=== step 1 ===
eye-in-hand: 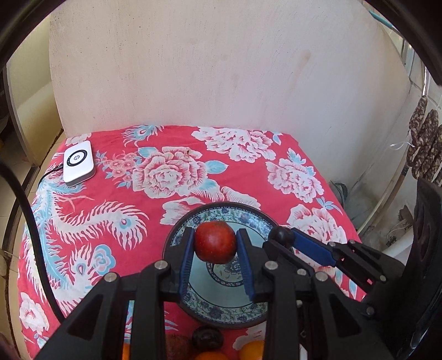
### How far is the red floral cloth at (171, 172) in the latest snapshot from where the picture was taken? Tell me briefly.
Somewhere near 24.6 centimetres.

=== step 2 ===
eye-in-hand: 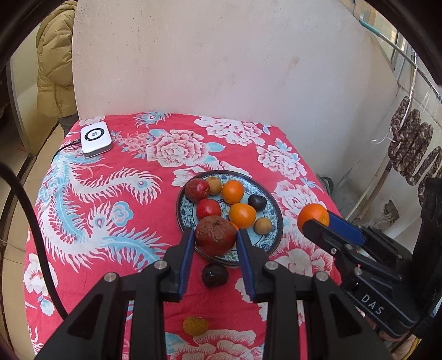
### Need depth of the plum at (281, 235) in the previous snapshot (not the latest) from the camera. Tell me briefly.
Looks like 13.5 centimetres.

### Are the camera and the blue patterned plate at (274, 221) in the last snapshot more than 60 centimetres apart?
no

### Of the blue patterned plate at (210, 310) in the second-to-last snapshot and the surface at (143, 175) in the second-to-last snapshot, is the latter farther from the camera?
yes

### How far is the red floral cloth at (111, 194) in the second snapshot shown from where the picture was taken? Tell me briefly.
20.4 centimetres from the camera.

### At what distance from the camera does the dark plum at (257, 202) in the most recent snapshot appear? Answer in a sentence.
I'd say 22.9 centimetres.

